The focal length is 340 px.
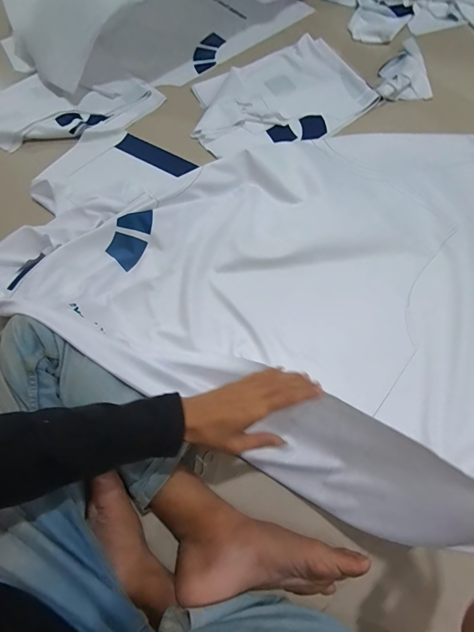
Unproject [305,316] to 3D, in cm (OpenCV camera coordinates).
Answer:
(12.0, 0.1, 60.4)

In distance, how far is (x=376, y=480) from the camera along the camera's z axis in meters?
0.41

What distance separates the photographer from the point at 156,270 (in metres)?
0.62

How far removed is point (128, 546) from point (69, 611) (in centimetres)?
8.1

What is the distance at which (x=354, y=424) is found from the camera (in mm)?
423

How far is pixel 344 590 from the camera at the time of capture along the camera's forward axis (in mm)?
444

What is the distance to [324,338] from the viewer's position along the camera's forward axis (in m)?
0.59

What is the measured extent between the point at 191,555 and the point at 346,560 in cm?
18.8

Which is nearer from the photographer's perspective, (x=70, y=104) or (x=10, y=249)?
(x=10, y=249)

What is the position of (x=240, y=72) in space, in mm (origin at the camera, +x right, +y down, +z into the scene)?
(8, -584, 822)

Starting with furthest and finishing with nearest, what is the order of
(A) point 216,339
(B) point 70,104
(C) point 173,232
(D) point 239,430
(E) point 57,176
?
(B) point 70,104 > (E) point 57,176 > (C) point 173,232 > (A) point 216,339 > (D) point 239,430

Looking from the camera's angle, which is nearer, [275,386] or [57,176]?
[275,386]

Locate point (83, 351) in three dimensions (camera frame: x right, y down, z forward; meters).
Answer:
(-0.223, 0.051, 0.498)

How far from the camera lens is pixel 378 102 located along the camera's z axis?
0.79 meters

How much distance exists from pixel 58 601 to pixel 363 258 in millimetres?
649

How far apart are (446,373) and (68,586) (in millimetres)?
575

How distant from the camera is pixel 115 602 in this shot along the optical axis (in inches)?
14.33

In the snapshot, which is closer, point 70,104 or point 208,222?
point 208,222

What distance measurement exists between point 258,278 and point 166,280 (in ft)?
0.54

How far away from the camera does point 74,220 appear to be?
652 millimetres

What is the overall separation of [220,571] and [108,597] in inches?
4.94

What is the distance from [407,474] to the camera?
38.1 centimetres

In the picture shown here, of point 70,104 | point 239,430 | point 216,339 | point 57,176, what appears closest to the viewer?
point 239,430
